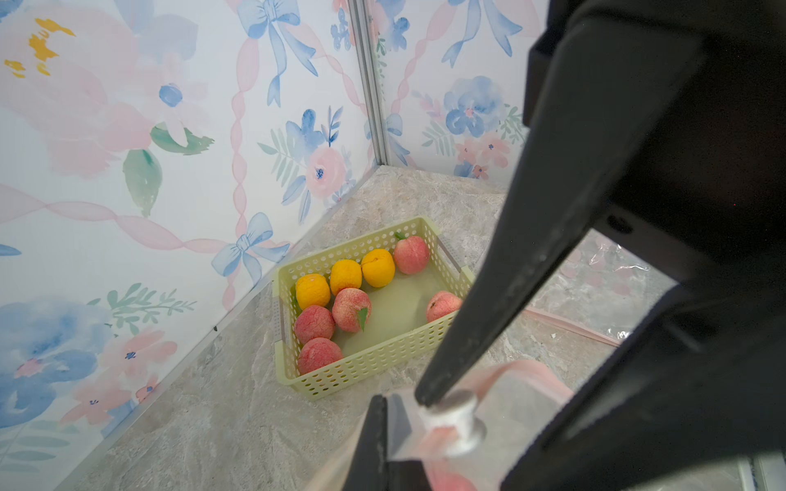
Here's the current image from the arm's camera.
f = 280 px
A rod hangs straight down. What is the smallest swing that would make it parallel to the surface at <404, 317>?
About 89 degrees.
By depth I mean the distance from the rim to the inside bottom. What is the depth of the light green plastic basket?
About 7.9 cm.
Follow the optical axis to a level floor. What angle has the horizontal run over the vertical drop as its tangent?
About 48 degrees.
